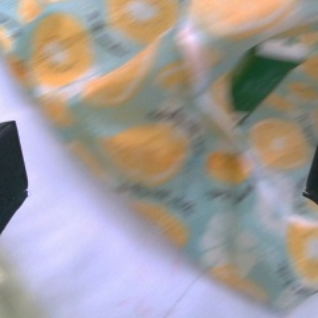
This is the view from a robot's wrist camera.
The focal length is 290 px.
Compare the depth of the spot at pixel x=212, y=261 and the blurred bag at x=164, y=147; which is closer to the camera?
A) the spot at pixel x=212, y=261 B) the blurred bag at x=164, y=147
Answer: B
Compute the depth difference, the spot at pixel x=4, y=235 minus the spot at pixel x=179, y=49.
A) 189 mm B) 44 mm C) 91 mm
Answer: B
the spot at pixel x=63, y=269 vs the spot at pixel x=186, y=138, which is further away
A) the spot at pixel x=186, y=138 B) the spot at pixel x=63, y=269
Answer: B
If you measured straight from the spot at pixel x=179, y=49 to the spot at pixel x=186, y=138 with a ruler, what would you get?
A) 152 mm B) 82 mm C) 44 mm D) 24 mm
Answer: C
What is the distance between the spot at pixel x=212, y=261 and the blurred bag at x=164, y=147, measured point to point?
A) 82 mm B) 358 mm C) 39 mm D) 172 mm
Answer: A
the depth at the spot at pixel x=274, y=57?
A) 37 mm B) 166 mm C) 79 mm D) 18 mm
Answer: B
Report the depth value at the spot at pixel x=72, y=126.
A) 164 mm B) 99 mm
Answer: A
Find the distance between the spot at pixel x=72, y=126 and the spot at pixel x=4, y=235.
A) 85 mm B) 40 mm
Answer: A
